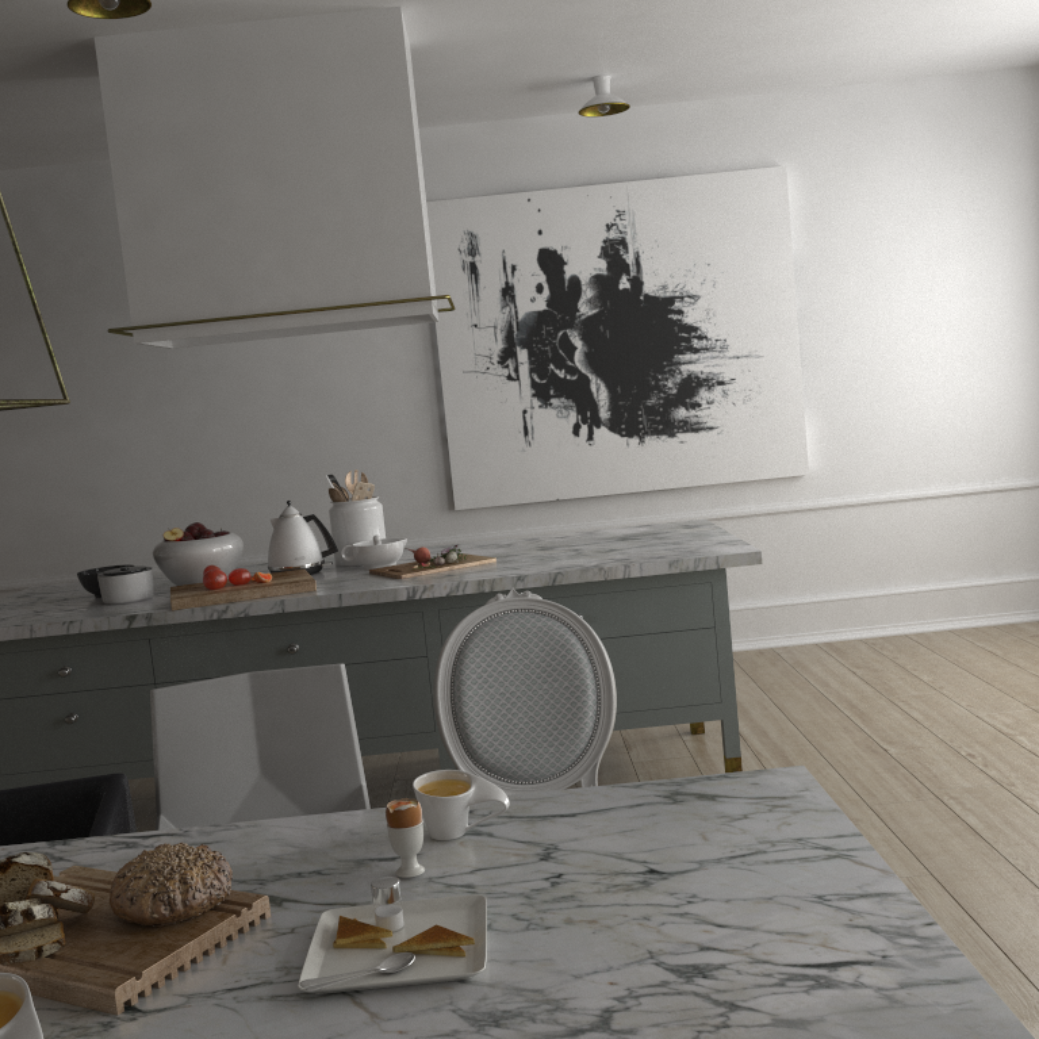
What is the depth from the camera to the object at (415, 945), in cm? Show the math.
Opposite edges: (337, 932), (472, 944)
Real size parallel to the image plane ≈ 16.2 cm
Apparent size = √((472 − 337)² + (944 − 932)²) = 136 px
Focal length ≈ 1200 px
Depth = focal length × real size ÷ apparent size = 1200 × 16.2 ÷ 136 = 142.9 cm
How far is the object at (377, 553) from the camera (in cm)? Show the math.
Opposite edges: (340, 554), (406, 543)
Real size parallel to the image plane ≈ 20.9 cm
Apparent size = √((406 − 340)² + (554 − 543)²) = 67 px
Depth = focal length × real size ÷ apparent size = 1200 × 20.9 ÷ 67 = 374.3 cm
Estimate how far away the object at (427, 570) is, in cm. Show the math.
Opposite edges: (375, 575), (493, 557)
Real size parallel to the image plane ≈ 36.1 cm
Apparent size = √((493 − 375)² + (575 − 557)²) = 119 px
Depth = focal length × real size ÷ apparent size = 1200 × 36.1 ÷ 119 = 364.0 cm
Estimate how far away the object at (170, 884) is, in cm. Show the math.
Opposite edges: (110, 908), (226, 860)
Real size parallel to the image plane ≈ 16.0 cm
Apparent size = √((226 − 110)² + (908 − 860)²) = 126 px
Depth = focal length × real size ÷ apparent size = 1200 × 16.0 ÷ 126 = 152.4 cm
